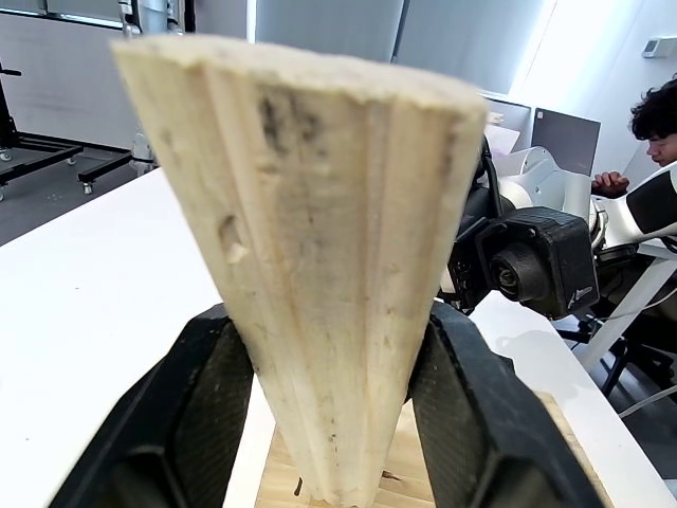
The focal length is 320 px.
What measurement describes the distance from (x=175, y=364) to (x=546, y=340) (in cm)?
45.3

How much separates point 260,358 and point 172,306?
0.916 ft

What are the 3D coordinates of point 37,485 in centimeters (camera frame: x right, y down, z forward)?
(-17.2, 11.8, 17.8)

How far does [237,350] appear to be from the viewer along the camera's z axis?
7.3 centimetres

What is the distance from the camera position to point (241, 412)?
76 mm

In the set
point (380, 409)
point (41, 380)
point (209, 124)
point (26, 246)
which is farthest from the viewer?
point (26, 246)

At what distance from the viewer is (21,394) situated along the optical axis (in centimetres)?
21.7

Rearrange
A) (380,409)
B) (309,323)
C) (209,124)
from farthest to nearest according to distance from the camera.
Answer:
1. (380,409)
2. (309,323)
3. (209,124)

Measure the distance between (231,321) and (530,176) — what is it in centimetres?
21.6

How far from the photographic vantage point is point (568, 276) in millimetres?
139

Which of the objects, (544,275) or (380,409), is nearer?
(380,409)

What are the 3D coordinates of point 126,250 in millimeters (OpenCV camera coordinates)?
(-242, -31, 368)

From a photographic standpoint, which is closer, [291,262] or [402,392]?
[291,262]

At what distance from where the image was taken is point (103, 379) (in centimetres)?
23.9

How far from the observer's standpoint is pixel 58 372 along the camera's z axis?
0.776 ft

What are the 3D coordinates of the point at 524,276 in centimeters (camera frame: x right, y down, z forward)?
(8.4, 0.0, 14.5)

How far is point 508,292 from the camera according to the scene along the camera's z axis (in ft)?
0.509

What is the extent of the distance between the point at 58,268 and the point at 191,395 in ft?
1.208

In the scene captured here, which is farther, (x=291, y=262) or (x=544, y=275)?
(x=544, y=275)

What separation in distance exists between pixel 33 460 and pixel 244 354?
215mm

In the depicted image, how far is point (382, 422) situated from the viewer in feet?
0.290

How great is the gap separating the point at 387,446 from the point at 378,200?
8.4cm

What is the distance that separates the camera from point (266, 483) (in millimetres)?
178
